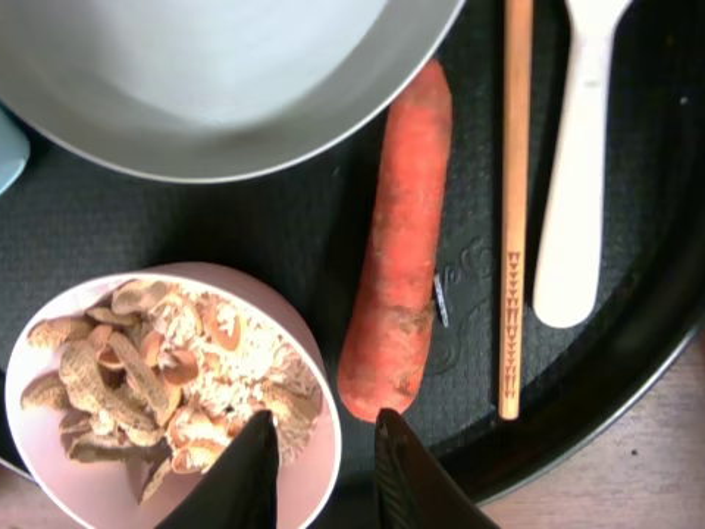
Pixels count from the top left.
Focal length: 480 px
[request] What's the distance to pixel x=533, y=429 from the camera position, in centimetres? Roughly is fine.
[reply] Approximately 20 cm
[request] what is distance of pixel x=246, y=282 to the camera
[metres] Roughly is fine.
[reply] Approximately 0.17 m
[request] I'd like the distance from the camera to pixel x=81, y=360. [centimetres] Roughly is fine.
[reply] Approximately 16 cm
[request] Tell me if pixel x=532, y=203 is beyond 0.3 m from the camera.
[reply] No
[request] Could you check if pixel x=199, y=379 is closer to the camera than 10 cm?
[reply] No
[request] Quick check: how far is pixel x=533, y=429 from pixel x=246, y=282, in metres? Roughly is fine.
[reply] Approximately 0.13 m
